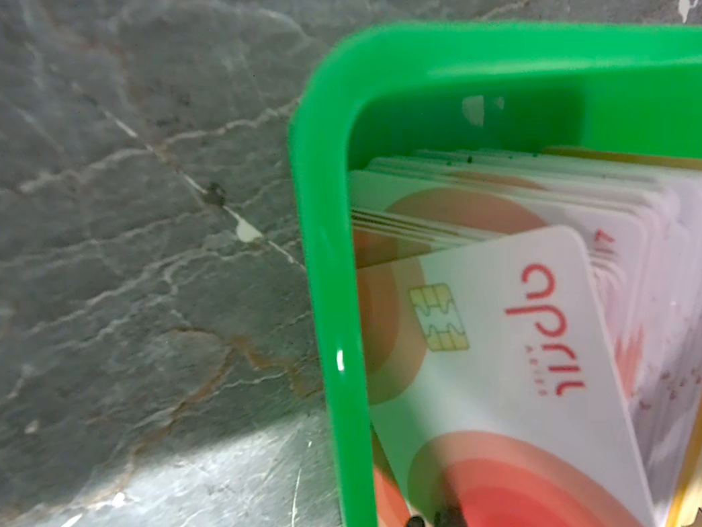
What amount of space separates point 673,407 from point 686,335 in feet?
0.053

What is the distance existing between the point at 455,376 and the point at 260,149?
0.050m

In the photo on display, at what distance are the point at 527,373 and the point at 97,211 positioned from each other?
71mm

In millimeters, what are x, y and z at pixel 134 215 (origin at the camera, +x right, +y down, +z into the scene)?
(-34, -7, 81)

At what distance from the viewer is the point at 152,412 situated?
0.093 metres

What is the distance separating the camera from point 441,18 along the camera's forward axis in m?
0.088

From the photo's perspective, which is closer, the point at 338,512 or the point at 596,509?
the point at 596,509

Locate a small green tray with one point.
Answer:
[326, 322]

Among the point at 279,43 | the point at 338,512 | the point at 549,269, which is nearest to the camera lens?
the point at 549,269

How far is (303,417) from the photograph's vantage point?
107 millimetres

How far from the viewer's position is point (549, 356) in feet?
0.208

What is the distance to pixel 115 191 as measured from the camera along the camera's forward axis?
3.11 inches

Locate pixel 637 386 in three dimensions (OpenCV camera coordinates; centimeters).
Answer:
(5.0, 2.0, 7.1)

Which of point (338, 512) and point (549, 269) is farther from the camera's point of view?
point (338, 512)

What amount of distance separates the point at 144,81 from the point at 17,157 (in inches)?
0.77

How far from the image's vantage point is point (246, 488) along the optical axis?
0.107 meters

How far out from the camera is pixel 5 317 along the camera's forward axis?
0.260 feet

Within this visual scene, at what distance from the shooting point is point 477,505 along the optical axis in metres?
0.081
